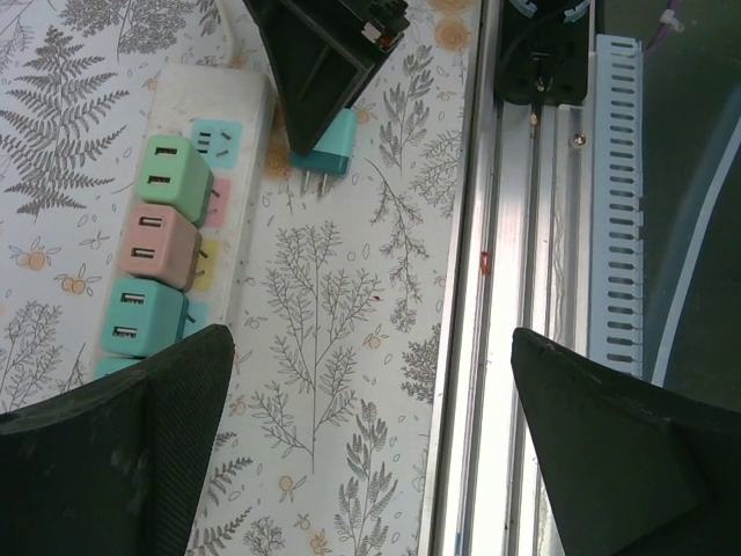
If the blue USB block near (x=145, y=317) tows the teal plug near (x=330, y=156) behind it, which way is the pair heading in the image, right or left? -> left
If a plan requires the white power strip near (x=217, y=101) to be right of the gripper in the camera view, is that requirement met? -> no
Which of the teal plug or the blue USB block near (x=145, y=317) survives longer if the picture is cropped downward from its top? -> the blue USB block
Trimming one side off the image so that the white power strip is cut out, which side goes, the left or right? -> left
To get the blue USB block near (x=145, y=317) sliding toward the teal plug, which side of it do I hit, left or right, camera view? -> left
